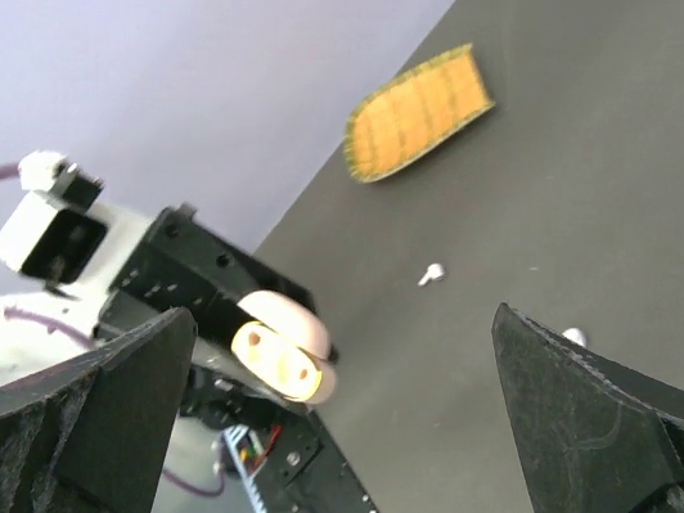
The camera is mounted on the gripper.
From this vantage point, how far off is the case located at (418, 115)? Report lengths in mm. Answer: 697 mm.
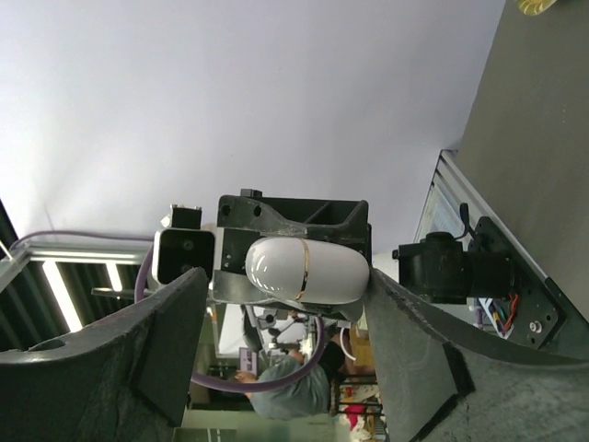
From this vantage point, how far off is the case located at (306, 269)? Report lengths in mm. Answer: 132 mm.
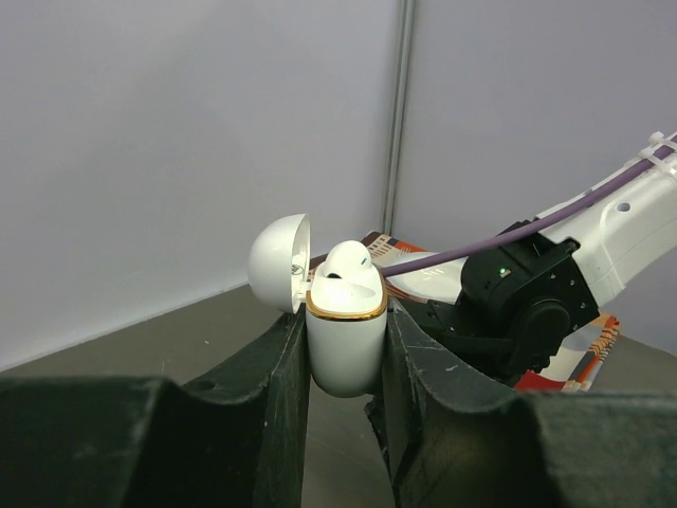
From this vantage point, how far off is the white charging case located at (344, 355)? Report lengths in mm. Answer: 106 mm.
